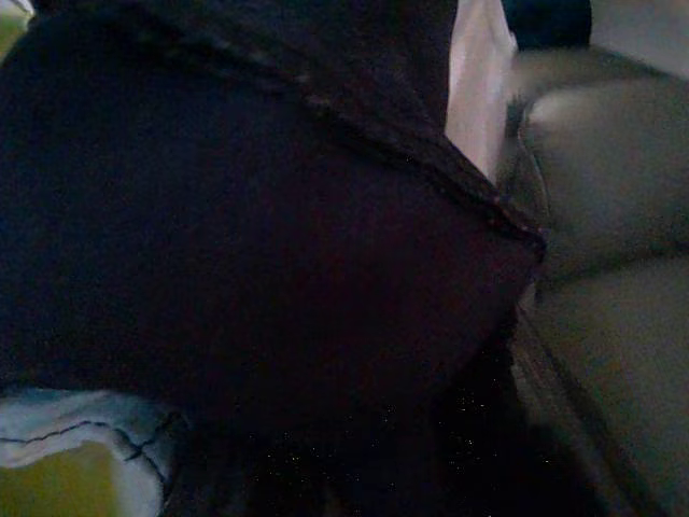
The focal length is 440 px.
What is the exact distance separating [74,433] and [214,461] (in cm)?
2.6

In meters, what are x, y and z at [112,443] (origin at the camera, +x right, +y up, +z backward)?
(-0.036, -0.029, -0.067)

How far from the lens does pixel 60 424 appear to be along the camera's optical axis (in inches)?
2.69

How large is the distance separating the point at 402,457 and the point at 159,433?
0.119ft

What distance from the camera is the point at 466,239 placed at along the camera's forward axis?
62mm

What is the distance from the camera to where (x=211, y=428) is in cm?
6.2

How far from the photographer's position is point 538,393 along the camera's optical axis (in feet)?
0.192

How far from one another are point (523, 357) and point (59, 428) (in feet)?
0.234

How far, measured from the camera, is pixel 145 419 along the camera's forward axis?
65 mm

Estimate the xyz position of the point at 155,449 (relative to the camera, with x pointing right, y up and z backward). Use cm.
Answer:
(-2.9, -3.0, -6.7)

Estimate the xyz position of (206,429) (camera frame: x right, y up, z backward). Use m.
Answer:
(-0.020, -0.025, -0.062)

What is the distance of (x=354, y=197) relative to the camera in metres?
0.058

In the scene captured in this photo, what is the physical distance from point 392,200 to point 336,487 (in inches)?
1.61

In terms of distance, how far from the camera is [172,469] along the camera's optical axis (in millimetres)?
61

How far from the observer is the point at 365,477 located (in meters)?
0.062

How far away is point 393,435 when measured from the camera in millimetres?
62
